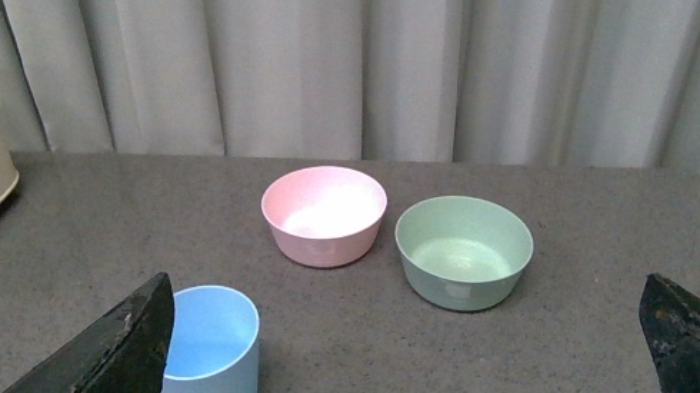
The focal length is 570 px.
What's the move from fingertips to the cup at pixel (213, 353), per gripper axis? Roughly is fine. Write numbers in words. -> Left eleven centimetres, down twenty-six centimetres and forward twenty-one centimetres
